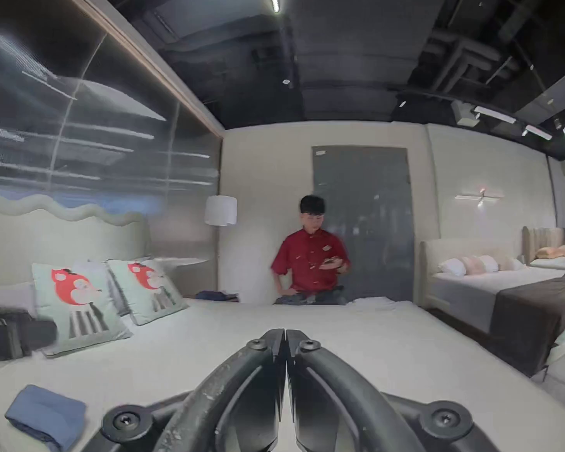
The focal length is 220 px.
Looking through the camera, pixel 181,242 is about 2.2m away.
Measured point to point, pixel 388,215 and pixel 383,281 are 0.9m apart.
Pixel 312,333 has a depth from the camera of 0.9m.
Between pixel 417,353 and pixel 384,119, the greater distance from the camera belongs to pixel 384,119.
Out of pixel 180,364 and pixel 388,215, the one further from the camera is pixel 388,215.
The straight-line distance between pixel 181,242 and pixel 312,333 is 1.8m.
